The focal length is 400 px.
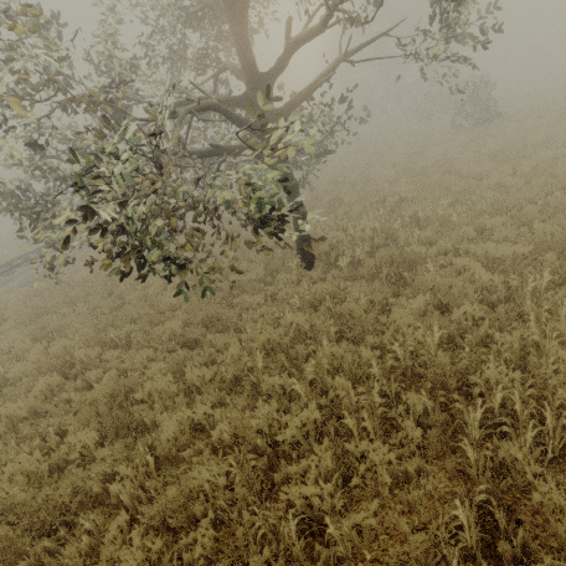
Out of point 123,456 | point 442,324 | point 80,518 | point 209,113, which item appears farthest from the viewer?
point 209,113

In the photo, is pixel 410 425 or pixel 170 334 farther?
pixel 170 334

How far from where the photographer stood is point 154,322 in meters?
9.73

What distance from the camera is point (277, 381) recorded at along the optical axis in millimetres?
5533

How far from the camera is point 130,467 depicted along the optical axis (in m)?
5.21

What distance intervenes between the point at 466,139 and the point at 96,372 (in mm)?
20614

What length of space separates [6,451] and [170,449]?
3.49 meters

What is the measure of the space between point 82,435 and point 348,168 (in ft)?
66.3

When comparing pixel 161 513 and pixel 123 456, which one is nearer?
pixel 161 513

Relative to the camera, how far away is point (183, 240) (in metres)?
16.7

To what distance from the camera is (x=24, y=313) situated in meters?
13.1

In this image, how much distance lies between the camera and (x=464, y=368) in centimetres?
477

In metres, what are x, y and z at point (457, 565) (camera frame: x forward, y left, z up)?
(2.95, -1.39, -2.24)

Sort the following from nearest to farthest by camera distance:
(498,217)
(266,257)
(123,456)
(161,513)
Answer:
1. (161,513)
2. (123,456)
3. (498,217)
4. (266,257)

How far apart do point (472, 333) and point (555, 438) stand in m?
2.29

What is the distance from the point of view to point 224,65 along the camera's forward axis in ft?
34.7

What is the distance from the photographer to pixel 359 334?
21.5ft

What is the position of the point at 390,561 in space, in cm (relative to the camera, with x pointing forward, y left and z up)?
(316, -91, -234)

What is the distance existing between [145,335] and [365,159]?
19.0m

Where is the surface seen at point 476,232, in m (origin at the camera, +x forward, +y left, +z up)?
(8.82, -4.41, 1.13)

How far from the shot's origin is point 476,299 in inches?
274

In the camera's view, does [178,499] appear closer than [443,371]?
Yes
